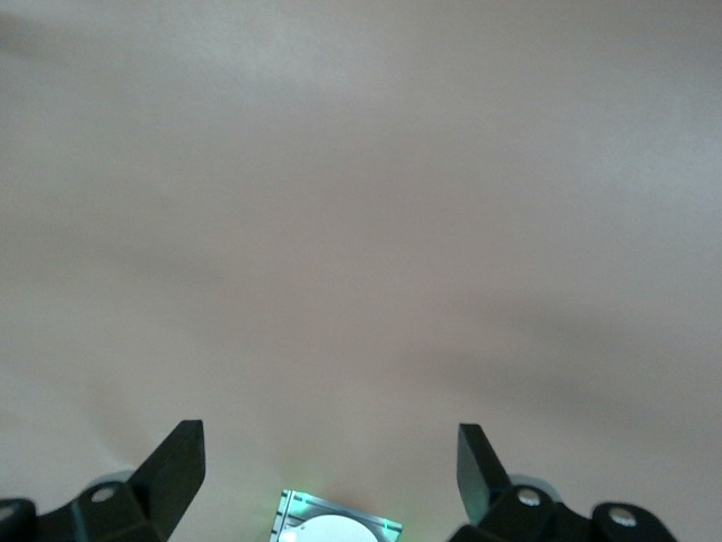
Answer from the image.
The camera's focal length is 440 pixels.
Any idea how far point (546,154) is from point (459,138)?
(A) 16.0 centimetres (B) 10.4 centimetres
Answer: B
How far off is point (196,524) from point (228,480)?
(A) 11.3 centimetres (B) 5.7 centimetres
Answer: A
How much greater is the camera distance to point (216,323) than to point (546,154)?
(A) 2.4 centimetres (B) 21.2 centimetres (C) 10.3 centimetres (D) 5.0 centimetres
Answer: C
distance from camera to point (228,480)?
(A) 43.7 centimetres (B) 69.0 centimetres
Answer: B
